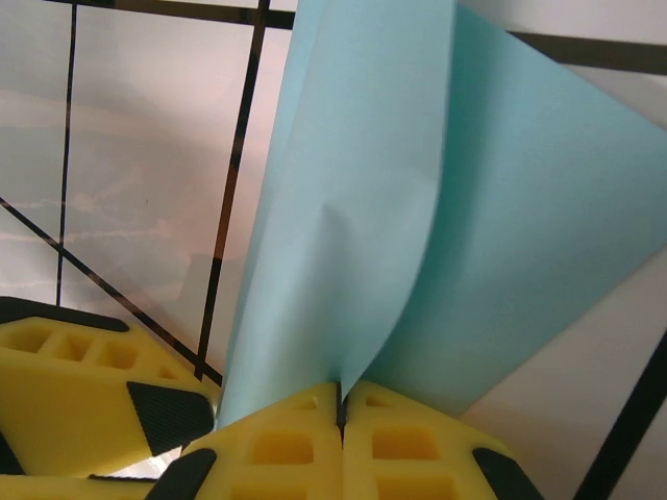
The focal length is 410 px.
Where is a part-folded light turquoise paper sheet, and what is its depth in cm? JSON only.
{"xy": [487, 200], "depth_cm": 7.3}
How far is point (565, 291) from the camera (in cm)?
6.8
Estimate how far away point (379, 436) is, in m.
0.070
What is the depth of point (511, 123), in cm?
7.0
